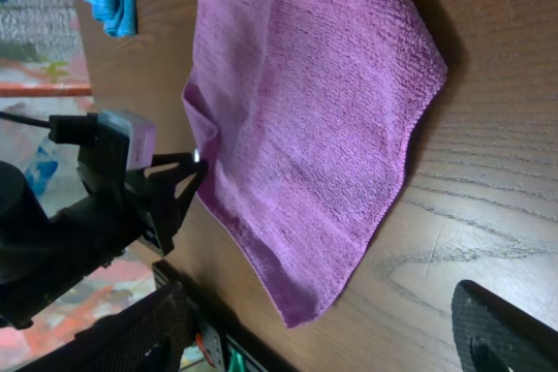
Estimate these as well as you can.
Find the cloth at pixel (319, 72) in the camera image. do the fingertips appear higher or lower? lower
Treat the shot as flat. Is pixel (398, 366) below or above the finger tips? below
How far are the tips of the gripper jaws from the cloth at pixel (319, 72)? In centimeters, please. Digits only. 19
